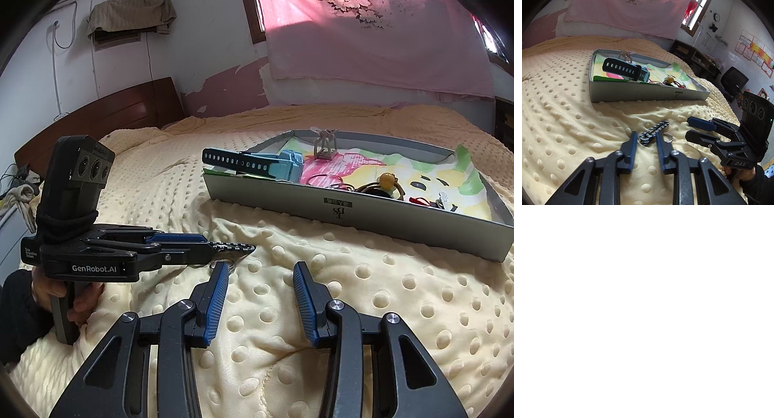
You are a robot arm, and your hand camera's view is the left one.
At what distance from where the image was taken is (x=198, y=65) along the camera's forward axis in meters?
1.19

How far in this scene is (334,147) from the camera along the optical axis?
31.9 centimetres

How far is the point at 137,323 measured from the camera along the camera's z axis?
61 millimetres

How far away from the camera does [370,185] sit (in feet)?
0.61

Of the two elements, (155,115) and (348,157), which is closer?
(348,157)

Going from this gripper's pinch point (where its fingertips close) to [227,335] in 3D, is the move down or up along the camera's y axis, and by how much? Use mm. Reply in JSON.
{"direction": "down", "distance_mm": 30}

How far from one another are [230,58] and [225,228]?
4.633 feet

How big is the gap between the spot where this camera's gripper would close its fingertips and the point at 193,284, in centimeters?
5.1

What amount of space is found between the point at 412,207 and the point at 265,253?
0.374ft

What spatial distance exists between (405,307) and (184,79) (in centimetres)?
193.9

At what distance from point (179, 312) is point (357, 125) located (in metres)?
0.82

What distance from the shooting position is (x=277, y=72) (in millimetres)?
957

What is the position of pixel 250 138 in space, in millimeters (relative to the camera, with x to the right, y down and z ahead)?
(-21, -191, 461)

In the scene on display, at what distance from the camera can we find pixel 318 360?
7.5 cm

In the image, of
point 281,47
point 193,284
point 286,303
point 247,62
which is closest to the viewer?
point 286,303

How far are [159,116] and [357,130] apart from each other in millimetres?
1480

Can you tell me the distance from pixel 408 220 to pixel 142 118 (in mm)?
1689

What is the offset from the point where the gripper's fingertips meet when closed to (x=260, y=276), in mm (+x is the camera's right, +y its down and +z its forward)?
(0, 5, 4)

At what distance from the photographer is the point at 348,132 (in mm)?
325

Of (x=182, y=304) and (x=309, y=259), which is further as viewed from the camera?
(x=309, y=259)

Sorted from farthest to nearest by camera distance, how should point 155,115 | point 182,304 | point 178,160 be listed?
point 155,115, point 178,160, point 182,304

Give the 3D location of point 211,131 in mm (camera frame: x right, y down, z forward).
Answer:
(-267, -484, 1031)

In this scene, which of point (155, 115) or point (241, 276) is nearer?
point (241, 276)

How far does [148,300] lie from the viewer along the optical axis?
5.00 inches

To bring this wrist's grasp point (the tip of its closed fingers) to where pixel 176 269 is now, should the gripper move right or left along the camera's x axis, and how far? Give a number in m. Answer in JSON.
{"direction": "left", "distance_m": 0.069}

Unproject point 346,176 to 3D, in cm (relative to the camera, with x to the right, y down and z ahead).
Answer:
(11.4, -5.1, 23.3)

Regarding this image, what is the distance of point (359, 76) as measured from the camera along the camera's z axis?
72.5 centimetres
